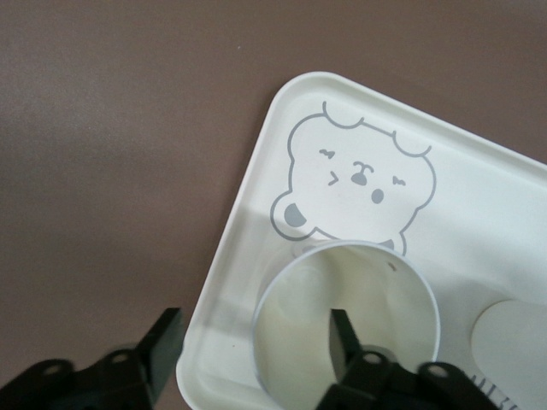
the tray near column 248, row 196 depth (from camera) = 20.4 cm.
pixel column 413, row 138 depth estimate = 21.5 cm.
pixel column 449, row 325 depth from viewpoint = 22.1 cm.
distance from camera to pixel column 94, row 226 = 19.8 cm.
depth of pixel column 104, row 47 = 19.7 cm.
distance camera to pixel column 41, row 285 = 19.5 cm.
camera range to pixel column 265, row 86 = 20.8 cm.
distance camera to pixel column 486, row 180 = 22.2 cm.
